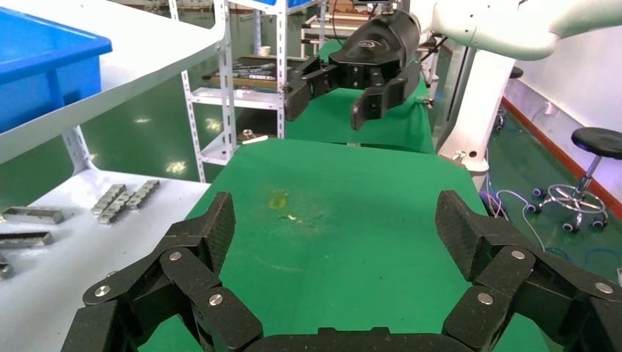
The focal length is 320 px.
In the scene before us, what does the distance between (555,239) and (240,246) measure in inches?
84.78

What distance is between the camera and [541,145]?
296.9cm

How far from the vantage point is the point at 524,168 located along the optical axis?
2.618 metres

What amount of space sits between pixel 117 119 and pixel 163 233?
2603 millimetres

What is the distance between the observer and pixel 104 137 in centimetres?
255.6

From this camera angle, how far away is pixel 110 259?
64.7cm

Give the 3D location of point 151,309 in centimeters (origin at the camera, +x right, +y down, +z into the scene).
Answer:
(-5.0, 4.1, 9.9)

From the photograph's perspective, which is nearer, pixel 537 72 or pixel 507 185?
pixel 507 185

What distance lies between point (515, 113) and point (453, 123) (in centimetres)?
215.9

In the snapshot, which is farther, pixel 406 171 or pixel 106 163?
pixel 106 163

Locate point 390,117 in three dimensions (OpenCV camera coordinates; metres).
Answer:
(0.330, -0.260, 1.335)

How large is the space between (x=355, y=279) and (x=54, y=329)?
0.498 metres

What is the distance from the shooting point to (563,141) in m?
2.742

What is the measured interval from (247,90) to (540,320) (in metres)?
1.573

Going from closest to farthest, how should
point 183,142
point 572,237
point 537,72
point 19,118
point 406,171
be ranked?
point 19,118
point 406,171
point 572,237
point 183,142
point 537,72

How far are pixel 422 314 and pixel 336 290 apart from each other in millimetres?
131

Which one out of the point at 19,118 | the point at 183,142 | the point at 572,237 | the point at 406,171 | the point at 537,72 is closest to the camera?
the point at 19,118

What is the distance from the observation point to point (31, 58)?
28.4cm

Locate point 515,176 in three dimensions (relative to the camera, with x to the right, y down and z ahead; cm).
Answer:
(161.4, -2.8, 251.3)

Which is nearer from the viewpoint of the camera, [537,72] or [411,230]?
[411,230]

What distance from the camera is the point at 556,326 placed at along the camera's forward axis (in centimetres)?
9.7

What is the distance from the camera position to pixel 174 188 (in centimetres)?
86.3

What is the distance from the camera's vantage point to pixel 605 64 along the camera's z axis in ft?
7.990
